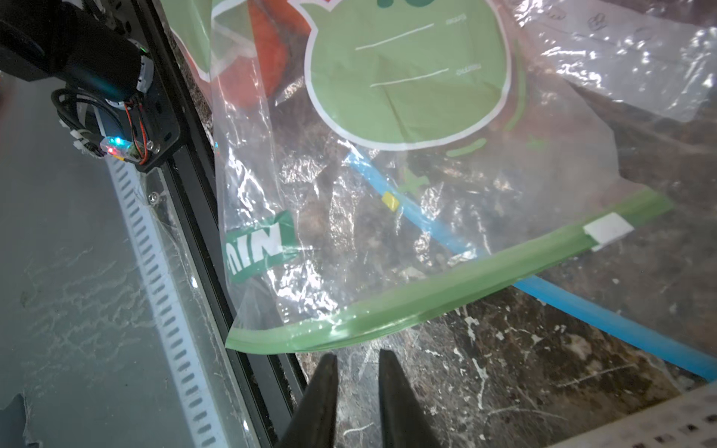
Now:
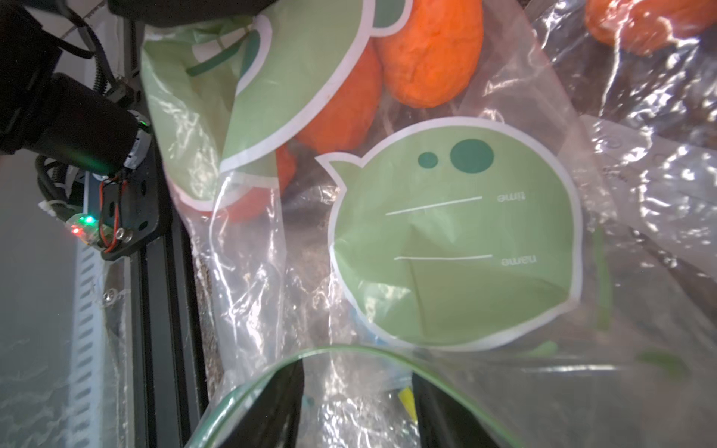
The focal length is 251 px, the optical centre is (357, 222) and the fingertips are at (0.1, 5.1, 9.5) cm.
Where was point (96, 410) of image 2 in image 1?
[167, 275]
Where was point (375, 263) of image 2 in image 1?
[353, 90]
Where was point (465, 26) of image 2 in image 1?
out of view
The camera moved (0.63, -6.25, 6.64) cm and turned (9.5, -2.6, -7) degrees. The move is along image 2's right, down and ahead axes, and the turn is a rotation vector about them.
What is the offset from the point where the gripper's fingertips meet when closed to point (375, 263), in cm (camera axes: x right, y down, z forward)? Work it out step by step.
Match in image 1: (353, 90)
Lens distortion: small, but non-square pixels can throw off triangulation
Depth by eye ≈ 10.1 cm
Right of the camera ≈ 0.7 cm
Down from the camera ≈ 1.5 cm
From the fingertips = (right, down, depth) - fingertips = (0.7, 1.5, 10.1) - (0.1, 5.1, 9.5) = (0.6, -3.6, 0.6) cm
If I closed now, would that point be between the fingertips? no
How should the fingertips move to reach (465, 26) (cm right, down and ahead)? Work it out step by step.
Match in image 1: out of view, so can't triangulate
Depth by eye ≈ 11.8 cm
Right of the camera ≈ 5.1 cm
Down from the camera ≈ -8.6 cm
From the fingertips = (right, down, depth) - fingertips = (5.1, -8.6, 11.8) - (0.1, 5.1, 9.5) = (5.0, -13.7, 2.3) cm
If I closed now, would that point be between the fingertips? no
